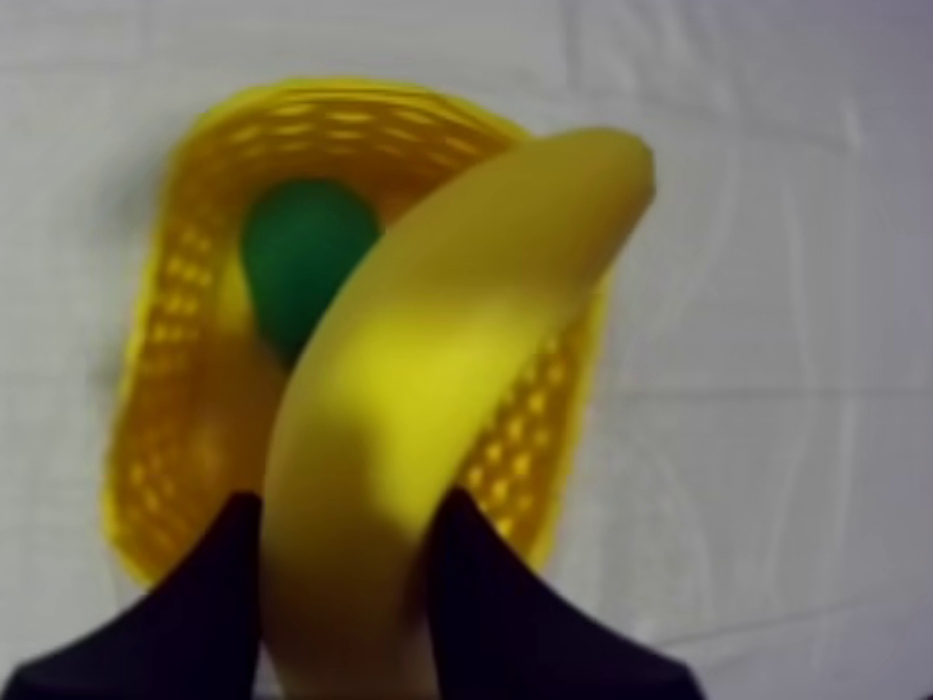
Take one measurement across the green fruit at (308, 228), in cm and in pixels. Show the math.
True size ~ 7.5 cm
Edge pixels: (252, 314), (340, 182)
Size in the image = sqrt((340 - 252)**2 + (314 - 182)**2) = 159 px
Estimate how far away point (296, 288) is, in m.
0.313
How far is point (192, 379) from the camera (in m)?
0.337
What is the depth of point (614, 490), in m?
0.396
